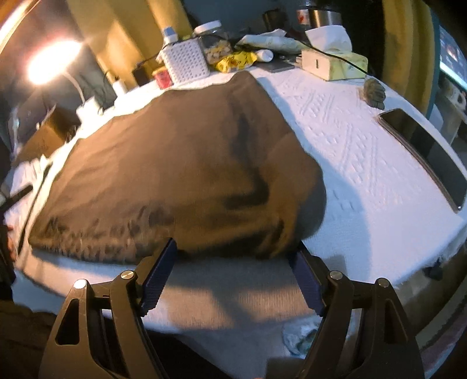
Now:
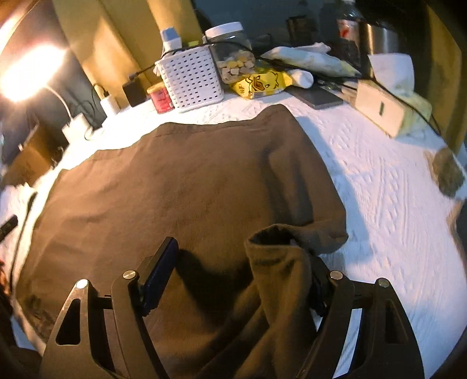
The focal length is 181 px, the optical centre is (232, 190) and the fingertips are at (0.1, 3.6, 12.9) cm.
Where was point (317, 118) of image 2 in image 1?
[271, 77]
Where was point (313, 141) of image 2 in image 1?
[265, 89]
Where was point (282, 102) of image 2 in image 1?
[249, 70]
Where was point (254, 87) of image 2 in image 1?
[229, 64]
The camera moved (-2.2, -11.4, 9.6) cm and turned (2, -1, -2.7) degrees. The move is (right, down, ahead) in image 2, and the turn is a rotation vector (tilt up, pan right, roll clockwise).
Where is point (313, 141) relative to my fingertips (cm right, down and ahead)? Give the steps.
Same point in image 1: (265, 89)
Lens distortion: too large to triangulate
Depth by eye ~ 18.5 cm
Right of the camera ~ 9.2 cm
Down from the camera ~ -5.6 cm
From the fingertips = (right, down, depth) - fingertips = (9.2, -5.6, 18.5) - (0.1, 3.6, 12.9) = (9.1, -9.2, 5.6) cm
Between the fingers? no
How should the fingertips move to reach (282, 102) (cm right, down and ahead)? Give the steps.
Same point in image 1: (249, 70)
Lens distortion: noticeable, but triangulation still works here
With the camera's turn undone = (249, 70) rotated by (-2, 1, 2.7) degrees = (257, 80)
Shift in x = 257 - 282 = -25 px
Pixels from centre = 257 - 232 = 25 px
Depth = (focal length * move right - pixels from centre * move ahead) / shift = (181 * (-2.2) - 25 * 9.6) / (-25) = (-398.2 - 240) / (-25) = -638.2 / (-25) = 25.5 cm
Right of the camera ~ 8.1 cm
Down from the camera ~ -14.1 cm
From the fingertips = (right, down, depth) - fingertips = (8.1, -14.1, 25.5) - (0.1, 3.6, 12.9) = (8.0, -17.7, 12.6) cm
Between the fingers? no
